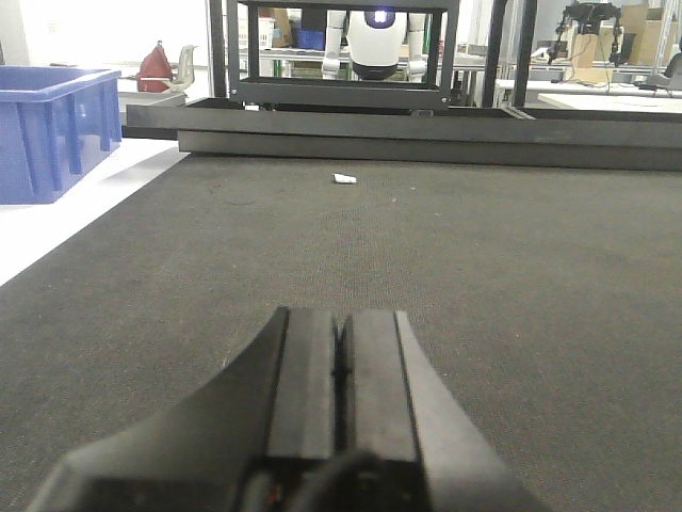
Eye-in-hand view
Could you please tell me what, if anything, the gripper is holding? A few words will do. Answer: Nothing
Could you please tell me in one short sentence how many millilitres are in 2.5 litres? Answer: There are 2,500 millilitres in 2.5 litres.
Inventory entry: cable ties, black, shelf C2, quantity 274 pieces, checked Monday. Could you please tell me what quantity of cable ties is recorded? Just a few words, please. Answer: 274 pieces
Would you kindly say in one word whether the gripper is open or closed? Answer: Closed
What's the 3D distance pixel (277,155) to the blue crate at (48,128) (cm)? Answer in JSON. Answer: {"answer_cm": 36.1}
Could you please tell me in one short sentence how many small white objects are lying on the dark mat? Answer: There is one small white object on the mat.
